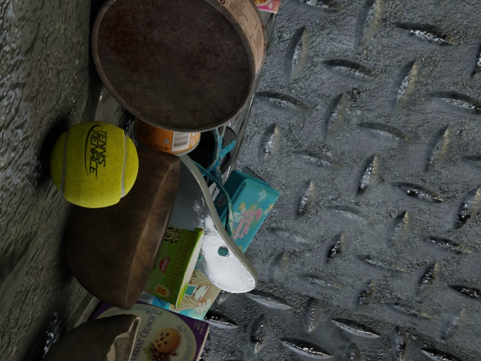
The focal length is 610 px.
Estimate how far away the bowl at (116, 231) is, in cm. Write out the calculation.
Edge pixels: (143, 148), (93, 296)
Real size across the view ≈ 15.7 cm
Size in the image = √((143 − 93)² + (296 − 148)²) = 156 px
Depth = focal length × real size ÷ size in the image = 610 × 15.7 ÷ 156 = 61.4 cm
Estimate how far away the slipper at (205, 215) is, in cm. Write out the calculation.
Edge pixels: (179, 156), (253, 289)
Real size across the view ≈ 19.3 cm
Size in the image = √((253 − 179)² + (289 − 156)²) = 152 px
Depth = focal length × real size ÷ size in the image = 610 × 19.3 ÷ 152 = 77.5 cm
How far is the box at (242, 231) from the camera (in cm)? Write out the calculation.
Edge pixels: (268, 183), (172, 311)
Real size across the view ≈ 23.6 cm
Size in the image = √((268 − 172)² + (311 − 183)²) = 160 px
Depth = focal length × real size ÷ size in the image = 610 × 23.6 ÷ 160 = 90.0 cm
